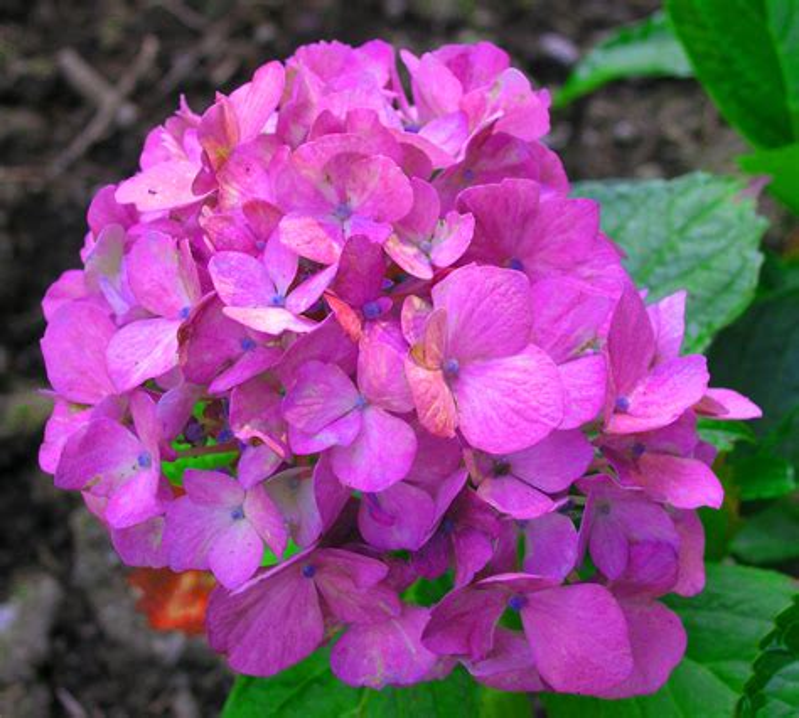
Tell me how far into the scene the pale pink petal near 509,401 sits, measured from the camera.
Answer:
32.7 cm
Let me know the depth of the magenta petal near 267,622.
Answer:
35.5 cm
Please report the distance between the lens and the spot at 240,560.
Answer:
34.5 cm
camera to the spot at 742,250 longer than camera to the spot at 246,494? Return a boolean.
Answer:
true
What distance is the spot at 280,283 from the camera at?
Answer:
34.1 cm
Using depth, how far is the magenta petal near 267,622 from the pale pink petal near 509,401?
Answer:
7.4 cm
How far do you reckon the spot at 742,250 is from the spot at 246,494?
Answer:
19.9 cm
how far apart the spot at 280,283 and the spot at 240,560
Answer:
5.8 cm
